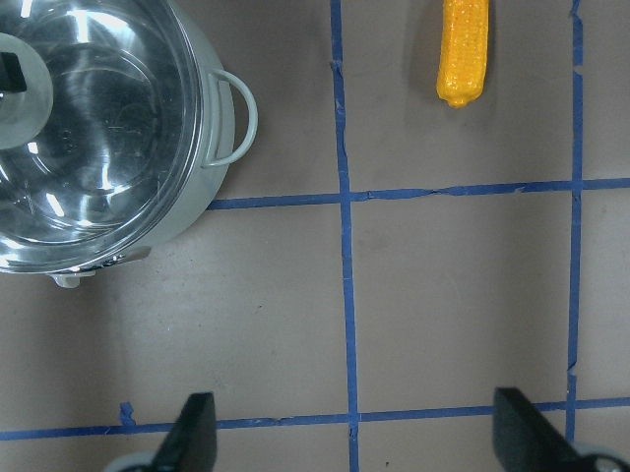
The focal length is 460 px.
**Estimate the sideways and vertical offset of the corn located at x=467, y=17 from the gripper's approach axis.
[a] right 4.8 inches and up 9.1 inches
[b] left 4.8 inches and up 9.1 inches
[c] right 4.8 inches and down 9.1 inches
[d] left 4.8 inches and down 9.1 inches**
a

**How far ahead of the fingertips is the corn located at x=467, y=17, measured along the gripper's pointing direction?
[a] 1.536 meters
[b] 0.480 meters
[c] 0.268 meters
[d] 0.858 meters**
c

